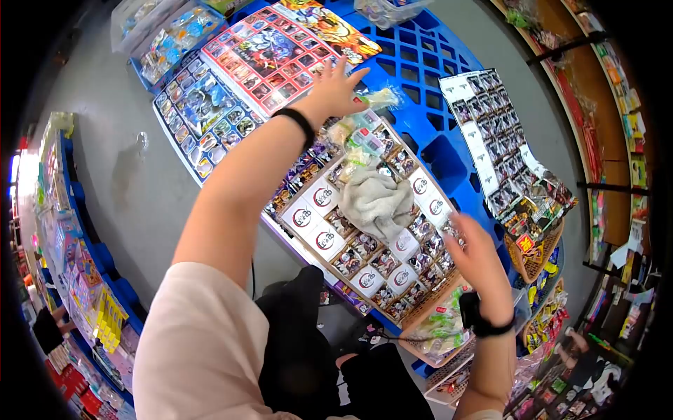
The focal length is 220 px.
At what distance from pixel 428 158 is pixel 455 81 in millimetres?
260

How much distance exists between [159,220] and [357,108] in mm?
667

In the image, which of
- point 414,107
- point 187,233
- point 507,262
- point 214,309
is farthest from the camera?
point 507,262

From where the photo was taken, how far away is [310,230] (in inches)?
17.96

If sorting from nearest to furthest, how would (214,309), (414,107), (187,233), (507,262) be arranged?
1. (214,309)
2. (187,233)
3. (414,107)
4. (507,262)

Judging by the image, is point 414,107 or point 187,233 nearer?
point 187,233

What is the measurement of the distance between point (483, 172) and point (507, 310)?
1.416 ft

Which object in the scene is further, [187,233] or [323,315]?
[323,315]

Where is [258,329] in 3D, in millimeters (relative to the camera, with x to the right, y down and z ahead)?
(-73, 104, 171)

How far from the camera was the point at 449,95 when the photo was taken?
0.456 m

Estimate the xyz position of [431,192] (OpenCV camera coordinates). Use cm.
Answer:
(22.9, -6.0, 49.2)

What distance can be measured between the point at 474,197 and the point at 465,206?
0.144ft

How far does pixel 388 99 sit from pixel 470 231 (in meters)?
0.350

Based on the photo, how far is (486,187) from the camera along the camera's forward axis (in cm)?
50.7

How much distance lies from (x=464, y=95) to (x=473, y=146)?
155 millimetres

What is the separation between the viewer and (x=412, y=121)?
1.529ft

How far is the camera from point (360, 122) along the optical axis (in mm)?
426

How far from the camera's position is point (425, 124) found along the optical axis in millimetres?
466

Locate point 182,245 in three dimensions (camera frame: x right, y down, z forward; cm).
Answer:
(-14.9, 2.7, 16.6)

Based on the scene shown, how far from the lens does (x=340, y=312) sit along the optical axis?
2.194ft

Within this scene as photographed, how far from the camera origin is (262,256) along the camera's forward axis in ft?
1.917

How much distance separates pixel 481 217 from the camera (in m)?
0.510
